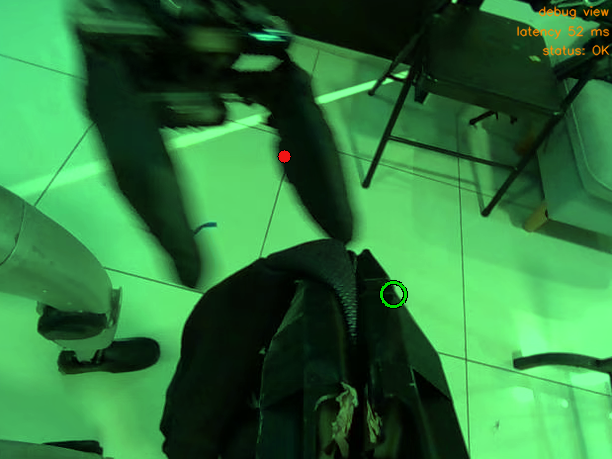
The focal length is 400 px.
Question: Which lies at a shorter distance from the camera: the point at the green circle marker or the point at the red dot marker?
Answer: point at the green circle marker

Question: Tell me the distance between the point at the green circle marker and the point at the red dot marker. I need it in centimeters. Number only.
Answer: 10.7

